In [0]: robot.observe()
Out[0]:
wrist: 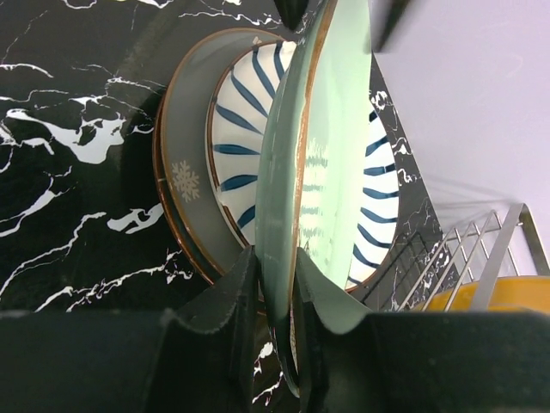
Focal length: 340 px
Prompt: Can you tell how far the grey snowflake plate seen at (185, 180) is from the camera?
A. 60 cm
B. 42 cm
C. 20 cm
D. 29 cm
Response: C

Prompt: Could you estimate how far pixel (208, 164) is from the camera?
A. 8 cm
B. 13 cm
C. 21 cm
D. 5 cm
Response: C

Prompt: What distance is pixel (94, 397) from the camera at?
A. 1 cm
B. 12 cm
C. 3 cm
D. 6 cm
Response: C

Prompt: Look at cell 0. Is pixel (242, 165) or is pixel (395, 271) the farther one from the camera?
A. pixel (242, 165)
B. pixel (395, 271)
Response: B

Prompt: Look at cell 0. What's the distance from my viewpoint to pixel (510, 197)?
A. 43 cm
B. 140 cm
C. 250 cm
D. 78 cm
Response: A

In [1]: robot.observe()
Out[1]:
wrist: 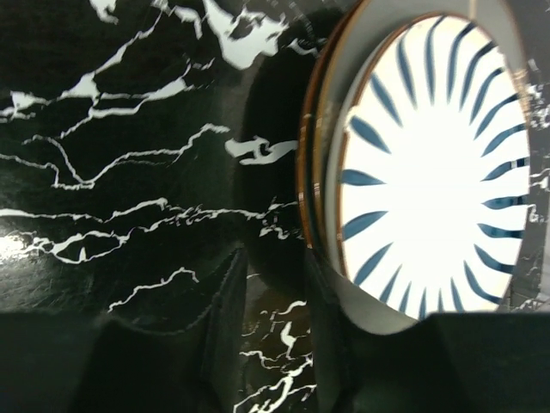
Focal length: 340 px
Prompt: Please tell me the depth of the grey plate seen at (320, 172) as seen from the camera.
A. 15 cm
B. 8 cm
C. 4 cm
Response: A

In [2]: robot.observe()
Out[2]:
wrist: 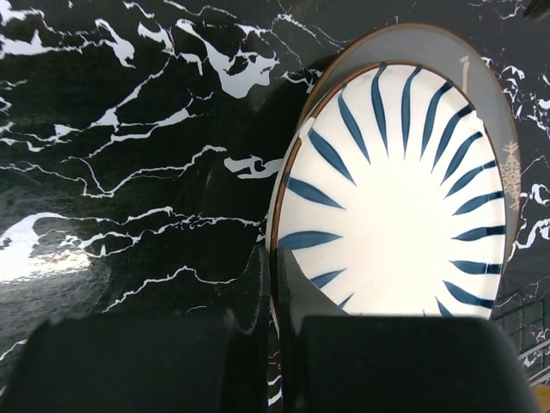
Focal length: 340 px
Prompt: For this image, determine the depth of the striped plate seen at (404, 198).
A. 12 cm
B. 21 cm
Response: B

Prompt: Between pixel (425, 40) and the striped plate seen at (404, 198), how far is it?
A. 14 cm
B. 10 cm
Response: B

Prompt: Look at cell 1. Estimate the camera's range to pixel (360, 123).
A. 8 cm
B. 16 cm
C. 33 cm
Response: B

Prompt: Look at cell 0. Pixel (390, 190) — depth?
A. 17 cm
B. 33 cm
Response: B

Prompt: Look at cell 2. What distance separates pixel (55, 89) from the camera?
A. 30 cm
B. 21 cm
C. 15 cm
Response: C

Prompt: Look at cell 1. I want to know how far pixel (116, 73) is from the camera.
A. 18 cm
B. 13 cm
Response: B

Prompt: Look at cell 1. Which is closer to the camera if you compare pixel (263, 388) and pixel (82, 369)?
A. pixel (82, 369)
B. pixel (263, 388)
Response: A

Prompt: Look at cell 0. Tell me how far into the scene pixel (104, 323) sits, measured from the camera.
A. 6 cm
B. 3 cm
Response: B

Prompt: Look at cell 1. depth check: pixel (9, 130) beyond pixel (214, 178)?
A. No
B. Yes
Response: A

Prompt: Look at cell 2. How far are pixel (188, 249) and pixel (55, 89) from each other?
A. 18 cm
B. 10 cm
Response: B

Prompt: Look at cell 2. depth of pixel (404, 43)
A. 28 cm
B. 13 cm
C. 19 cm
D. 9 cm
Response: C

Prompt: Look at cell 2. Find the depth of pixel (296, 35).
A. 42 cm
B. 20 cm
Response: B

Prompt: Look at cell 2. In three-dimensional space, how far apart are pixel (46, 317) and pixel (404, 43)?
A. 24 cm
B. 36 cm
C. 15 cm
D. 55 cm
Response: A

